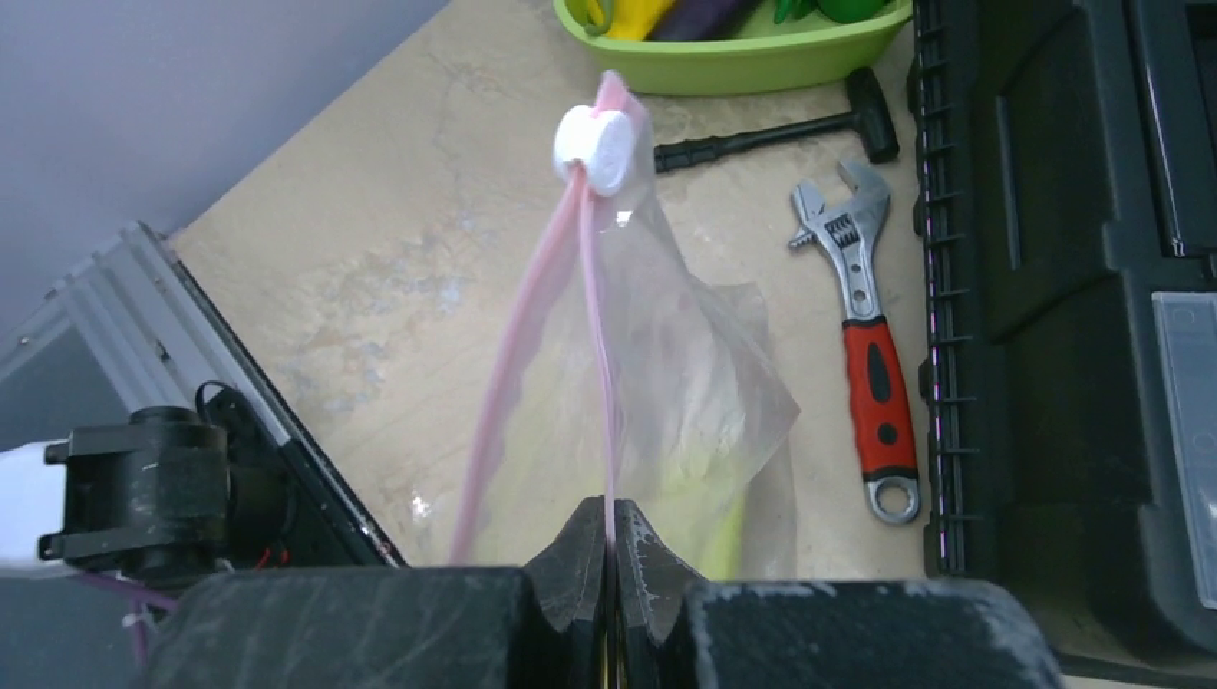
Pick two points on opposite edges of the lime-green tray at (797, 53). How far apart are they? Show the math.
True span ≈ 21.6 cm
Edge pixels: (586, 47), (886, 47)
Apparent span = 886 - 586 = 300 px
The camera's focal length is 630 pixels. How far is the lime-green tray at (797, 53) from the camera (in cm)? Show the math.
Depth = focal length × true span / apparent span = 630 × 21.6 / 300 = 45.4 cm
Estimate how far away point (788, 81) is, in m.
0.476
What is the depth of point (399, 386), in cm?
47.4
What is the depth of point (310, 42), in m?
0.542
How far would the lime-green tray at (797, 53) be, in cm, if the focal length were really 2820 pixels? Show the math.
Depth = focal length × true span / apparent span = 2820 × 21.6 / 300 = 203.0 cm
